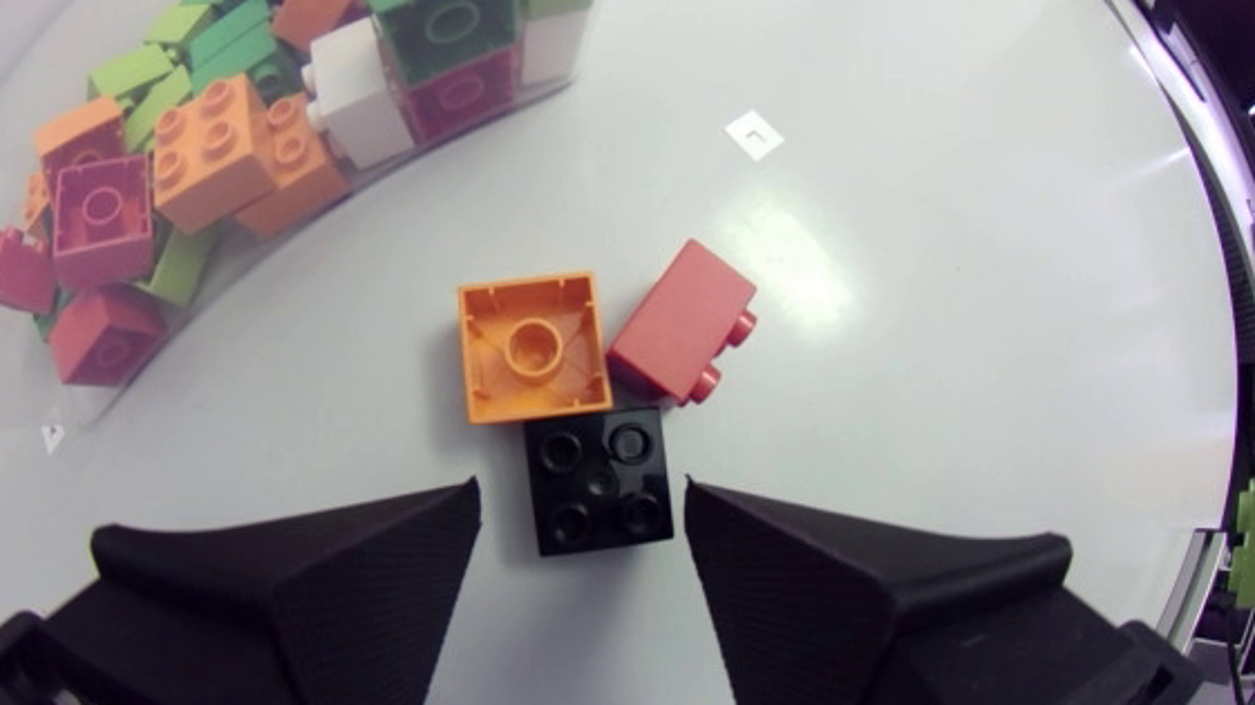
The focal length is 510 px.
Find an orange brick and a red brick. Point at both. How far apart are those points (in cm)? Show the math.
Orange brick: at (538, 348), depth ≈ 11.7 cm
Red brick: at (681, 323), depth ≈ 10.5 cm
Difference in the image plane ≈ 3.1 cm
Depth difference = 11.7 − 10.5 = 1.2 cm
Total distance = √(difference in the image plane² + depth difference²) = √(3.1² + 1.2²) = 3.3 cm
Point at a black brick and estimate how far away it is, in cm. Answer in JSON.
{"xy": [598, 482], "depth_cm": 11.2}
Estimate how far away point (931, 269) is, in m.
0.145
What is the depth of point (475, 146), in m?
0.142
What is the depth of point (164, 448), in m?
0.124
